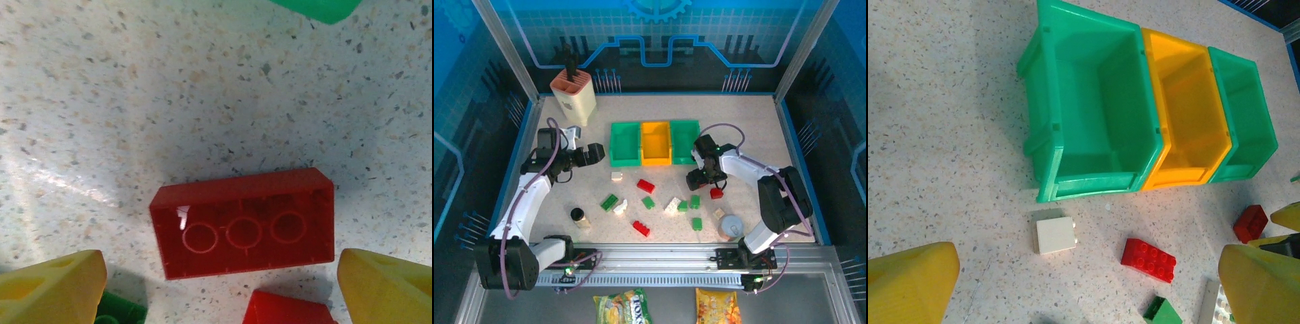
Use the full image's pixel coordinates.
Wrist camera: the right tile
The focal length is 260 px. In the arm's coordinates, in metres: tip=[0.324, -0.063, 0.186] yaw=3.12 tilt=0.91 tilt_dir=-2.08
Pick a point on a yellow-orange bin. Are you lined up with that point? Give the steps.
Yellow-orange bin: pixel (1185, 114)
Spot straight below the gripper: (990, 246)
Offset right in the image ≈ 0.242 m
Offset up in the image ≈ 0.178 m
Image right, in the arm's axes = (cos(yaw), sin(yaw)) = (cos(3.12), sin(3.12)) = (-1.000, 0.022)
Image up, in the arm's axes = (-sin(yaw), cos(yaw)) = (-0.022, -1.000)
Move = offset right · image right + offset up · image up = 0.242 · (-1.000, 0.022) + 0.178 · (-0.022, -1.000) = (-0.246, -0.173) m
Goal = tip + move = (0.324, -0.063) + (-0.246, -0.173) = (0.078, -0.236) m
Distance to move = √((-0.246)² + (-0.173)²) = 0.301 m
Lined up (within 0.02 m)? 0.301 ≥ 0.02, so no
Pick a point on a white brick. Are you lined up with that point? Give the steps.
White brick: pixel (1055, 235)
Spot straight below the gripper: (990, 246)
Offset right in the image ≈ 0.058 m
Offset up in the image ≈ 0.011 m
Image right, in the arm's axes = (cos(yaw), sin(yaw)) = (cos(3.12), sin(3.12)) = (-1.000, 0.022)
Image up, in the arm's axes = (-sin(yaw), cos(yaw)) = (-0.022, -1.000)
Move = offset right · image right + offset up · image up = 0.058 · (-1.000, 0.022) + 0.011 · (-0.022, -1.000) = (-0.058, -0.010) m
Goal = tip + move = (0.324, -0.063) + (-0.058, -0.010) = (0.266, -0.073) m
Distance to move = √((-0.058)² + (-0.010)²) = 0.059 m
Lined up (within 0.02 m)? 0.059 ≥ 0.02, so no
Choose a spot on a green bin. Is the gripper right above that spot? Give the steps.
Green bin: pixel (1091, 114)
Spot straight below the gripper: (990, 246)
Offset right in the image ≈ 0.103 m
Offset up in the image ≈ 0.155 m
Image right, in the arm's axes = (cos(yaw), sin(yaw)) = (cos(3.12), sin(3.12)) = (-1.000, 0.022)
Image up, in the arm's axes = (-sin(yaw), cos(yaw)) = (-0.022, -1.000)
Move = offset right · image right + offset up · image up = 0.103 · (-1.000, 0.022) + 0.155 · (-0.022, -1.000) = (-0.106, -0.153) m
Goal = tip + move = (0.324, -0.063) + (-0.106, -0.153) = (0.218, -0.216) m
Distance to move = √((-0.106)² + (-0.153)²) = 0.186 m
Lined up (within 0.02 m)? 0.186 ≥ 0.02, so no
